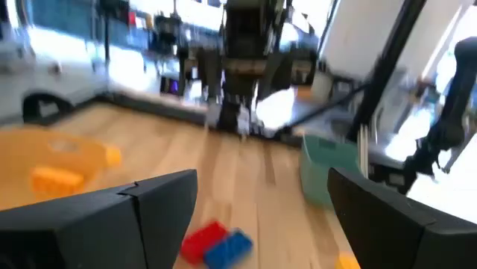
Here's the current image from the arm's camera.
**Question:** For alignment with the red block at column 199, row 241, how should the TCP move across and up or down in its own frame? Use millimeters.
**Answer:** 65 to the left; 178 down

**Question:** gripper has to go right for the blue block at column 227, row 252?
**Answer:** nope

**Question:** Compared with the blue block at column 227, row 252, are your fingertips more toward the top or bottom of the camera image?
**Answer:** top

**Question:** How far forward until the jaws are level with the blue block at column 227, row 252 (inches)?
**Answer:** 5.5

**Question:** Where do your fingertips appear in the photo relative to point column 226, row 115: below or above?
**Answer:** below

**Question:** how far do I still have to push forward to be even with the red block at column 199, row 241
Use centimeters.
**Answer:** 14.9

